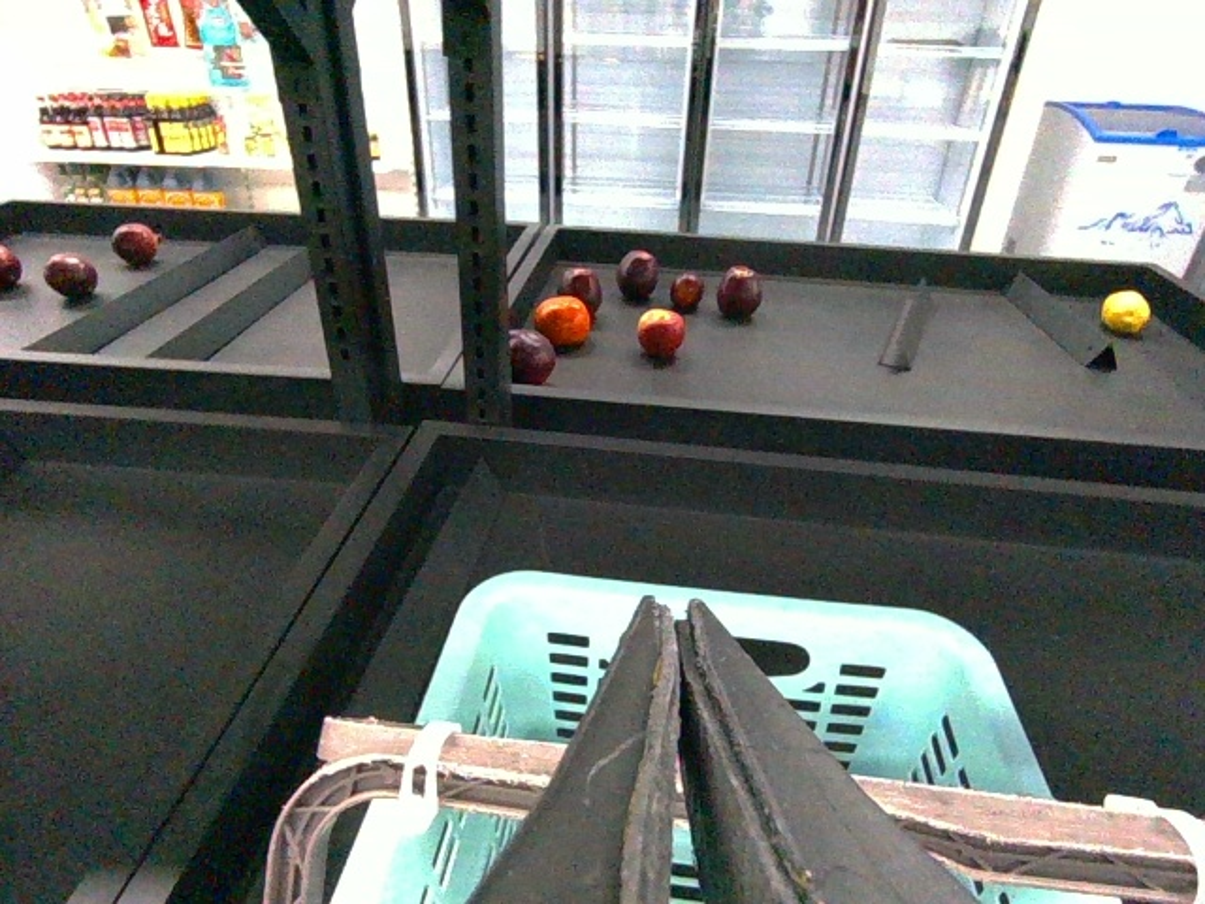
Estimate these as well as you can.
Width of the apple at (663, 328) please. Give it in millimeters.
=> 77
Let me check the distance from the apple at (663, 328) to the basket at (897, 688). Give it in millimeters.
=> 862
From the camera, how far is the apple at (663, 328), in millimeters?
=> 1217
